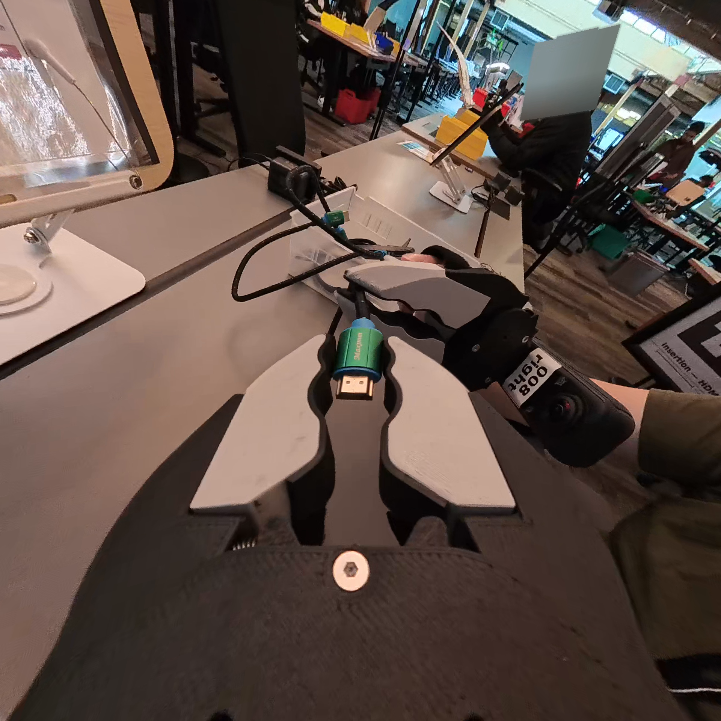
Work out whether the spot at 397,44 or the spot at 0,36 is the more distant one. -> The spot at 397,44
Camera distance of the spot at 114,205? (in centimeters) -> 45.9 centimetres
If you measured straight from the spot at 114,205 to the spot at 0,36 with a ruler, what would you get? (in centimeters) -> 29.3 centimetres
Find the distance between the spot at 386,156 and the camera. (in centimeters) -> 124.4 centimetres
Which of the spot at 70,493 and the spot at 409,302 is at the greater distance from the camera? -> The spot at 70,493
